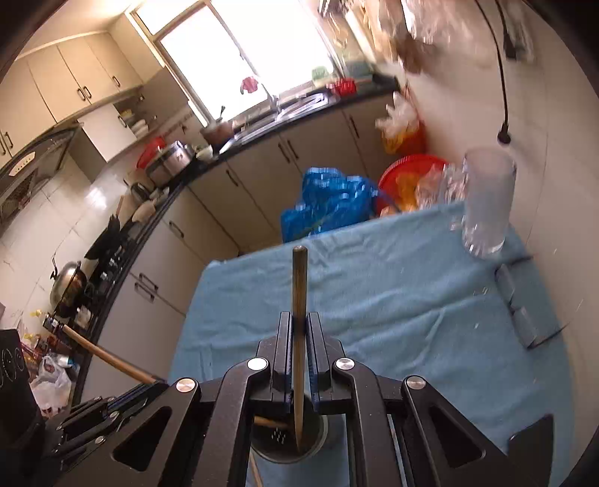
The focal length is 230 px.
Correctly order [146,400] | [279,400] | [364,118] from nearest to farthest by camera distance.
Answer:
[279,400] → [146,400] → [364,118]

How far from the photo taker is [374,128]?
1043mm

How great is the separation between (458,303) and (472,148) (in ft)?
1.78

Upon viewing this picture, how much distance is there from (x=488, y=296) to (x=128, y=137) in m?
1.98

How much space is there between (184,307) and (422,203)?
4.071ft

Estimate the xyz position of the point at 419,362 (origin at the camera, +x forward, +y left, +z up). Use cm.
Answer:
(23.9, -15.6, -13.1)

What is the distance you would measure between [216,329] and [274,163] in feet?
3.57

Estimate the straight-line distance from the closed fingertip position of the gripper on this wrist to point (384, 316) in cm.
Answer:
21.8

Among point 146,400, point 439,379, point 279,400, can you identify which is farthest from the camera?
point 439,379

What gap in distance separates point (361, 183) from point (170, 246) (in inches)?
41.92

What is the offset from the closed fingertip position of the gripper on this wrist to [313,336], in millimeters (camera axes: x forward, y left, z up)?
(-28, -7, 1)

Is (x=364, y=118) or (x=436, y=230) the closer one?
(x=436, y=230)

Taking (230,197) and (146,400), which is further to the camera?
(230,197)

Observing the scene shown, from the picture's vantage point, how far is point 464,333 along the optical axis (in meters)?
0.23

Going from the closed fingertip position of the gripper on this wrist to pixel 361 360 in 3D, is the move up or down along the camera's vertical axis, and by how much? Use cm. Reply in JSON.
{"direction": "down", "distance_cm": 9.9}

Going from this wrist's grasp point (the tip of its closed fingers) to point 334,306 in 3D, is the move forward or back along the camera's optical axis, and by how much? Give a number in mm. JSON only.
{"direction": "forward", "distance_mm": 221}

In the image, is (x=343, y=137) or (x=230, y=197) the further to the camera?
(x=230, y=197)

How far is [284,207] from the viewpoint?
4.904 ft

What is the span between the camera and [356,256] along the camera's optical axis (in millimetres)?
398

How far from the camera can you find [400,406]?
0.06 meters

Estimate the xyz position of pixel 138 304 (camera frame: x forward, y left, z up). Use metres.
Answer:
(0.889, 0.744, -0.213)

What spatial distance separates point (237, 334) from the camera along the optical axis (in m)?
0.40

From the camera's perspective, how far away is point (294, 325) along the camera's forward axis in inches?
4.63

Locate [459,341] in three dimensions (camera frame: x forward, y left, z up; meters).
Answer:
(0.226, -0.211, -0.105)

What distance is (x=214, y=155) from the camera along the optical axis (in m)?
1.37

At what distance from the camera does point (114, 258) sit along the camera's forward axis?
955 mm

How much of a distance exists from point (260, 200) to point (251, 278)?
1.08 metres
